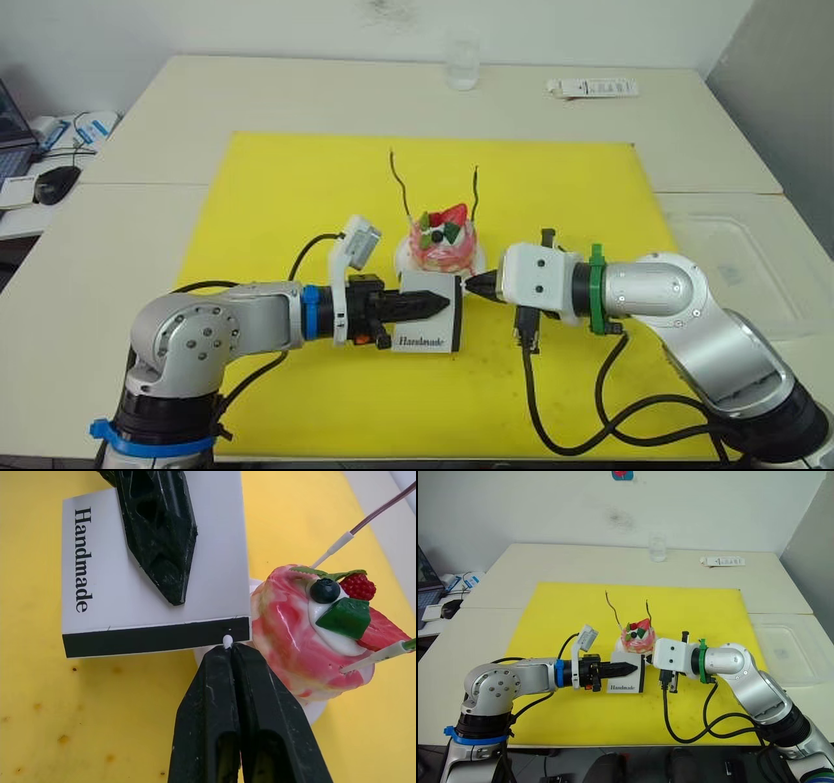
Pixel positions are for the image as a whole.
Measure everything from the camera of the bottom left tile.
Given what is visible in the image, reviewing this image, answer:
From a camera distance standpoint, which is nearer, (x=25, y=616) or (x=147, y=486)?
(x=147, y=486)

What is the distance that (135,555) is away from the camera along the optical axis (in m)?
0.104

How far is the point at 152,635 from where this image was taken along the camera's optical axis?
4.06 inches

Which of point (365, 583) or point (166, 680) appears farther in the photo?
point (166, 680)

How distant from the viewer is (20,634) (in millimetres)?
131

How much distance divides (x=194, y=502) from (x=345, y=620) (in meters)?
0.088

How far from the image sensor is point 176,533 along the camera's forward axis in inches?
3.83

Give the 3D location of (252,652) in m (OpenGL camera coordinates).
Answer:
(0.015, -0.010, -0.087)

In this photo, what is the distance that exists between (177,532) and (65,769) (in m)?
0.120

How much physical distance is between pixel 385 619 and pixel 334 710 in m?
0.114

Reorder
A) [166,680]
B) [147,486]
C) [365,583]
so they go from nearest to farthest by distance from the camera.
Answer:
[147,486] < [365,583] < [166,680]

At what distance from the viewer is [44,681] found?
128mm

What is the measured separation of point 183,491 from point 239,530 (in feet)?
0.089

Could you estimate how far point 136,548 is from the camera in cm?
10.3

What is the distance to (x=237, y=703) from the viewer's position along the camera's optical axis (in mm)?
72

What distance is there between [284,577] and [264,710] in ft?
0.299

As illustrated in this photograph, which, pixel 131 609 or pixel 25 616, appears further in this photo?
pixel 25 616

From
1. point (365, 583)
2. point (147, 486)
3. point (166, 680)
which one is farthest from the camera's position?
point (166, 680)

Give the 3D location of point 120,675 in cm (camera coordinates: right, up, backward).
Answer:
(-5.0, -2.9, -14.6)

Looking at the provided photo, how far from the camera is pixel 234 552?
4.10 inches

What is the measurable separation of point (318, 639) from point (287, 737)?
0.081 m

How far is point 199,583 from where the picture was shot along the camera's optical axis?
10.4cm

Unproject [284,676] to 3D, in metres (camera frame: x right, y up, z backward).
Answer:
(0.042, -0.029, -0.139)
